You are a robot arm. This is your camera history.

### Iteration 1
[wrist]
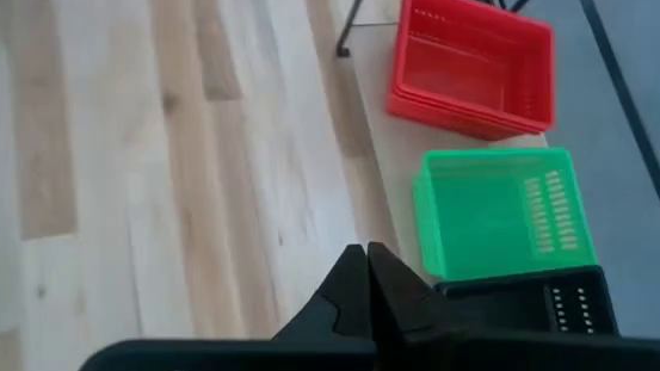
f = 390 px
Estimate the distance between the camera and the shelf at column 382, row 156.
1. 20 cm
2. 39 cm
2

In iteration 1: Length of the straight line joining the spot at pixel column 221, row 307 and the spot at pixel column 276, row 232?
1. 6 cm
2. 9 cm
2


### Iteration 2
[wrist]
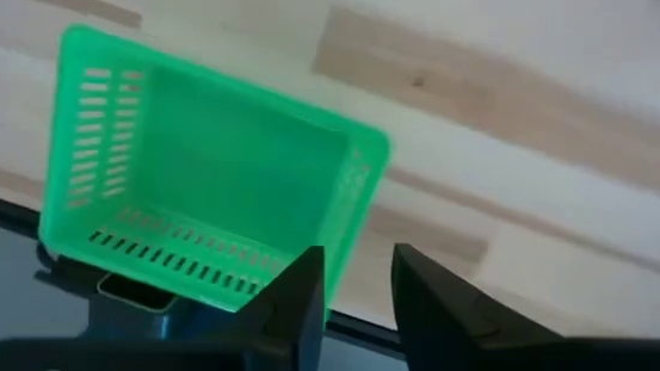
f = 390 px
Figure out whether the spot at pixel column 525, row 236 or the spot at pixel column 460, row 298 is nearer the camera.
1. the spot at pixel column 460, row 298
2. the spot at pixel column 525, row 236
1


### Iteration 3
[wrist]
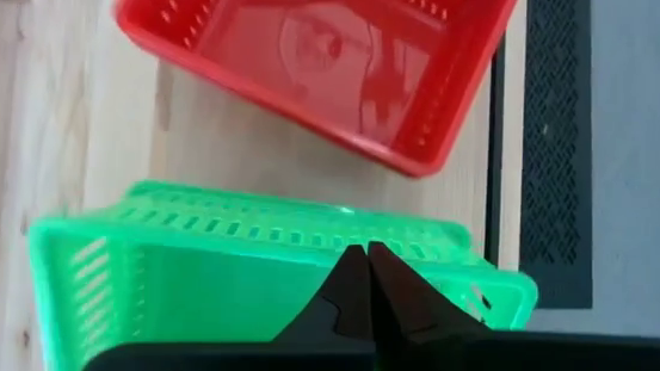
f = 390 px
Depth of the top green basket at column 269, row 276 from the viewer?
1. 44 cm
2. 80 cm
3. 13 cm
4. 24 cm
4

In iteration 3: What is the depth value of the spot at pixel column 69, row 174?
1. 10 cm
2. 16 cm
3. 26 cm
3


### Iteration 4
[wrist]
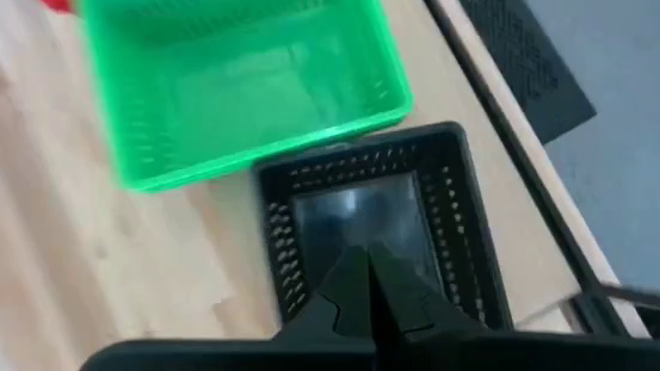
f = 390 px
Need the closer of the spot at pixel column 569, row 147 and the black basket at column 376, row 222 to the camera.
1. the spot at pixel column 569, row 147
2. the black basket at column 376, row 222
2

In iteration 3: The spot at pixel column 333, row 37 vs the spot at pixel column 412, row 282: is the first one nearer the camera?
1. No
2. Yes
1

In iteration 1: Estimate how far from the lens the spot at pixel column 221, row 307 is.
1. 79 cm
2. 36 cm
2

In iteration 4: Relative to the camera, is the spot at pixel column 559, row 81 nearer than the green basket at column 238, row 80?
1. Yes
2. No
2

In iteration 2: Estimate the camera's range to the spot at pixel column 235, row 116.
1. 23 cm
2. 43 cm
1

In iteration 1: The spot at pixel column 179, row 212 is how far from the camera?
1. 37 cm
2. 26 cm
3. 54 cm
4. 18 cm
1

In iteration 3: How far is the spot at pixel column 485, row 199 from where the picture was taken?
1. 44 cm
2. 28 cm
2

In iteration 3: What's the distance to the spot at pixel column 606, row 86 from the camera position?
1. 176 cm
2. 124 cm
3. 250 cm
2

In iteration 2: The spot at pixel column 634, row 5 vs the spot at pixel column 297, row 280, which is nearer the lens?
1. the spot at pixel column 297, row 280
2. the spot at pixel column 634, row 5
1

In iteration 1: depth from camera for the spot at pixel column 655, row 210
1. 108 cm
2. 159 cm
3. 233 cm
2

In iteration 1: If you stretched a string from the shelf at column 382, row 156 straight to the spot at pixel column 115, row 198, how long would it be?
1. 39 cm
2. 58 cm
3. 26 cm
3

